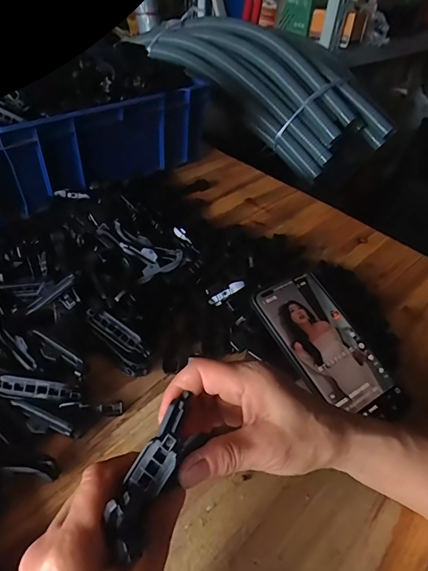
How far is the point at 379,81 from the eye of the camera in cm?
114.6

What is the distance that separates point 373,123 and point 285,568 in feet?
2.595

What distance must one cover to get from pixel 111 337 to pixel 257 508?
7.62 inches

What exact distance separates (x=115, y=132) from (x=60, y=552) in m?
0.497

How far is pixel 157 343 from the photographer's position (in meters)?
0.377

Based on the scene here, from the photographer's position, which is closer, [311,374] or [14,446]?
[14,446]

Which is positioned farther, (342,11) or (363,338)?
(342,11)

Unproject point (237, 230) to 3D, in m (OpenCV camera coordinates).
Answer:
(0.031, -0.074, 0.505)

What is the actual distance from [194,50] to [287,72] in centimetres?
20.0

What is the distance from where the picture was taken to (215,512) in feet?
0.928

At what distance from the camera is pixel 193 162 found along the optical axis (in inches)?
26.17

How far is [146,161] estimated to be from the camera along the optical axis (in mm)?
594

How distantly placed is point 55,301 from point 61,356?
66 millimetres

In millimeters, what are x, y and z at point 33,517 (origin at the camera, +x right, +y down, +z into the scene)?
(-127, 163, 265)

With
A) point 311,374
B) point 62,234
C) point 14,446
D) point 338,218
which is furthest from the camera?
point 338,218

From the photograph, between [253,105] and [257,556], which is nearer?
[257,556]

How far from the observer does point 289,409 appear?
0.227 m

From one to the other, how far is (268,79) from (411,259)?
47.8 cm

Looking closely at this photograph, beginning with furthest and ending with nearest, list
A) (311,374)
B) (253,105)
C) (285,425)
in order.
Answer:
1. (253,105)
2. (311,374)
3. (285,425)

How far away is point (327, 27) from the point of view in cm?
85.4

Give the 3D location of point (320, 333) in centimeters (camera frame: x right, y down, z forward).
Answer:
(10.3, 4.6, 36.5)

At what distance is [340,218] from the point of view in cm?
55.8

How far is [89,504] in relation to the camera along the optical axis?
181 millimetres
